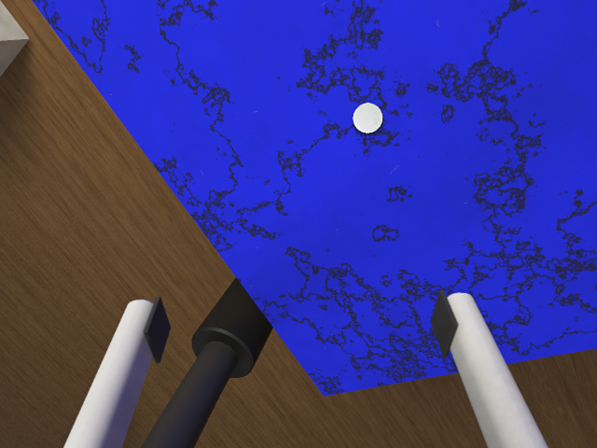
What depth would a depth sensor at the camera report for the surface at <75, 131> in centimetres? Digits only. 124.8
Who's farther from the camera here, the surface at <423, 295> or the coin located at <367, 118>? surface at <423, 295>
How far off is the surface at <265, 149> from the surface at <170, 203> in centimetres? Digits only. 98.9
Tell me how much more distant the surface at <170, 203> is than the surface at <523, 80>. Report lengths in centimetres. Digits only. 99.4
